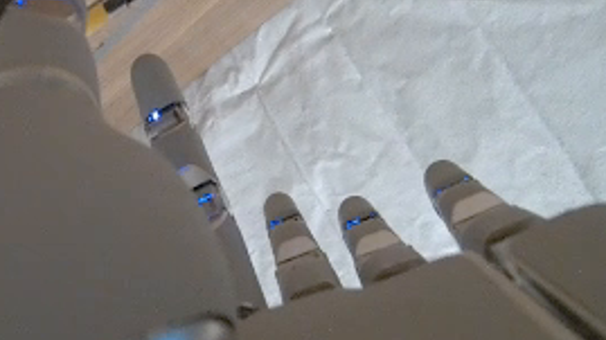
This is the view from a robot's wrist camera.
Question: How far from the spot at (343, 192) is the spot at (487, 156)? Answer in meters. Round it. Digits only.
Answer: 0.15

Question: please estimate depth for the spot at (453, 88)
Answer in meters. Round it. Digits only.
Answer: 0.56

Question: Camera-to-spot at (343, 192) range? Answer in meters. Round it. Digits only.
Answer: 0.62

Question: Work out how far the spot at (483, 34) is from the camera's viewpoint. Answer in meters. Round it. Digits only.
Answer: 0.54

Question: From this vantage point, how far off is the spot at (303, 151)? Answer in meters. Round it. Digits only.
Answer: 0.63

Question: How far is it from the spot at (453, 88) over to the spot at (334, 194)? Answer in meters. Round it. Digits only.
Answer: 0.17

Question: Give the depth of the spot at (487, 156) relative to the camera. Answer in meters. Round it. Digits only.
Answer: 0.56

